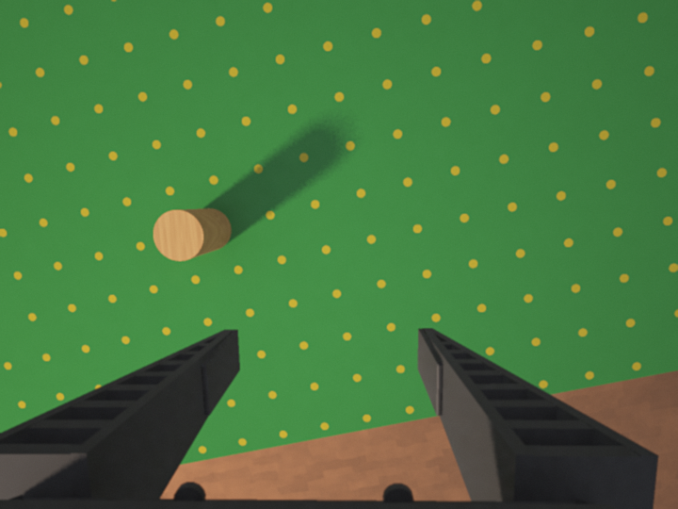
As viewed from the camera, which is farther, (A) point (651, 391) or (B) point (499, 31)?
(A) point (651, 391)

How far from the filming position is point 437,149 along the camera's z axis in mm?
294

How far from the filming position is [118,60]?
29.6cm

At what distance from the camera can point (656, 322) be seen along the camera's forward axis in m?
0.305

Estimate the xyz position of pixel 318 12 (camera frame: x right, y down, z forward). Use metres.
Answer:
(-0.015, -0.183, 0.284)

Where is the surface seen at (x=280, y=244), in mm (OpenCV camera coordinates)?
(-49, -8, 310)

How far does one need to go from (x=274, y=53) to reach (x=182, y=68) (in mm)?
74

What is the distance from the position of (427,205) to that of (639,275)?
179mm

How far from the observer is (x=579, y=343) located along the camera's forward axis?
31.0cm

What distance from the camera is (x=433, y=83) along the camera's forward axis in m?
0.287

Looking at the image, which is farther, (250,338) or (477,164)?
(250,338)

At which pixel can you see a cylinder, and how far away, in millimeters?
[191,233], 254 millimeters

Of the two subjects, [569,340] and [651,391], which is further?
[651,391]

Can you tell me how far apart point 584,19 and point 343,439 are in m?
1.061

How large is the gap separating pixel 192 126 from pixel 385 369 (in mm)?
256

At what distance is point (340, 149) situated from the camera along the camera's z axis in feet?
0.976

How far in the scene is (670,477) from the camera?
1.029 metres

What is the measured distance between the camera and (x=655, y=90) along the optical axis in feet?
0.921
